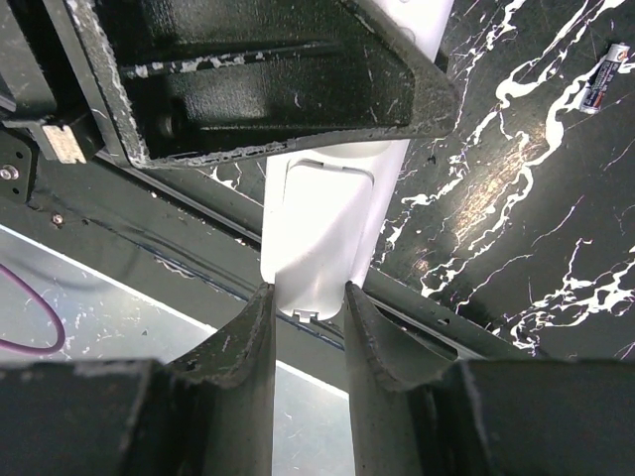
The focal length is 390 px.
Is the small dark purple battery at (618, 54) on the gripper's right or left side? right
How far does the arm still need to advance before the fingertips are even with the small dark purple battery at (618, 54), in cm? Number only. 16.4
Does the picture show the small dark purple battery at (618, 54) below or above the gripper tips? above
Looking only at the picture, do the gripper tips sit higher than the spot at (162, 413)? yes
